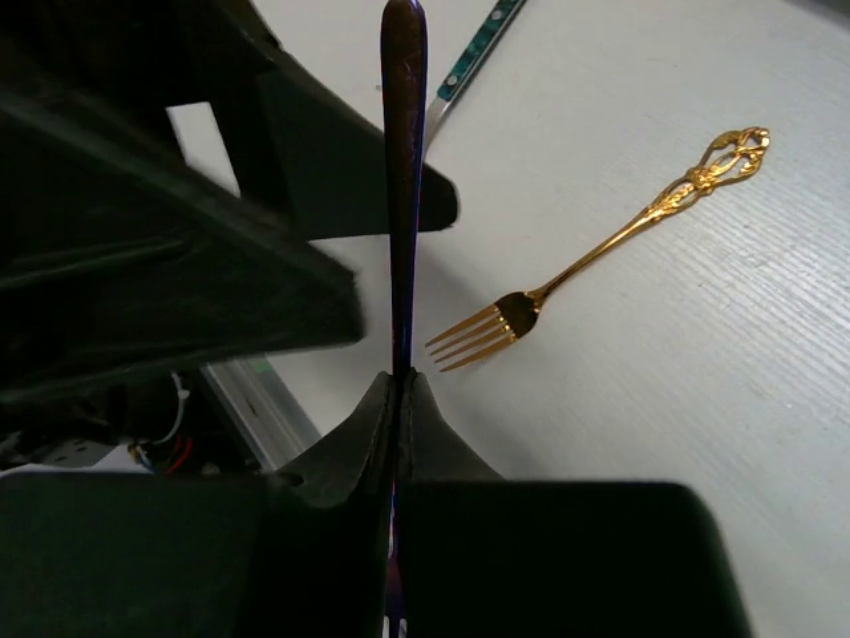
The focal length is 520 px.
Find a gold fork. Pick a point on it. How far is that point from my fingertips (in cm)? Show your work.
Where the fingertips would meet: pixel (403, 384), depth ≈ 14.9 cm
Gold fork: pixel (506, 319), depth ≈ 30.6 cm
Ahead = object depth - fingertip depth = 30.6 - 14.9 = 15.7 cm
Right of the fingertips ≈ 5.4 cm
Down from the fingertips ≈ -2.1 cm
Total distance = √(ahead² + right² + down²) = √(15.7² + 5.4² + (-2.1)²) = 16.7 cm
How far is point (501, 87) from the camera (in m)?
0.322
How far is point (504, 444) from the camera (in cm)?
30.2
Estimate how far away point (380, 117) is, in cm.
36.6
